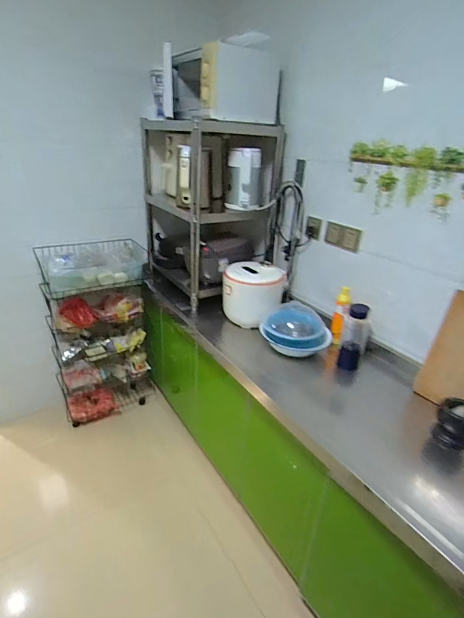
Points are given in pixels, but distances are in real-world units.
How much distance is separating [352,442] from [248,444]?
15.70 inches

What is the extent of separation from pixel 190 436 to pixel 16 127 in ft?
5.795

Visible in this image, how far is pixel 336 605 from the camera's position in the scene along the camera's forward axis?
1081mm

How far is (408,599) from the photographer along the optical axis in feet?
2.744

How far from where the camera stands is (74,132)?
1674 millimetres

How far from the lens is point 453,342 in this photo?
1.124 m

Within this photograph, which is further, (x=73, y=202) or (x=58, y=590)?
(x=73, y=202)

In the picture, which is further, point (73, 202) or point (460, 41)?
point (73, 202)

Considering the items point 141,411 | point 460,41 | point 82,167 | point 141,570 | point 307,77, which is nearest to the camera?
point 460,41

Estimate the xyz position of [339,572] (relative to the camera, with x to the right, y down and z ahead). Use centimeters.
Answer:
(32.3, 79.2, 104.6)

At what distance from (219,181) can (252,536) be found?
5.275 ft

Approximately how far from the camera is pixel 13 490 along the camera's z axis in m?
1.779

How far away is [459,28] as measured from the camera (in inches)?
44.73

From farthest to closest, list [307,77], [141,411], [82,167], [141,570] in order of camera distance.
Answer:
[141,411] → [82,167] → [307,77] → [141,570]

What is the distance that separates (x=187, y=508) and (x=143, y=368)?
2.482 ft

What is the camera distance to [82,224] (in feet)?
5.941

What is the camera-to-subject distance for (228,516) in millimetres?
1477

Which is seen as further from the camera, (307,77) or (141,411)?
(141,411)

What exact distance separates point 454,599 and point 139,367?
5.297ft

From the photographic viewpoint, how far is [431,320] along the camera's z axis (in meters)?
1.169

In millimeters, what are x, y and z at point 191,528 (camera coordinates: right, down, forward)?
(-171, 922, 1462)

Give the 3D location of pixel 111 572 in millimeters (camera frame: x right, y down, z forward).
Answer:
(-455, 999, 1316)

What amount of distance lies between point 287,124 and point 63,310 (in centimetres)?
135.3
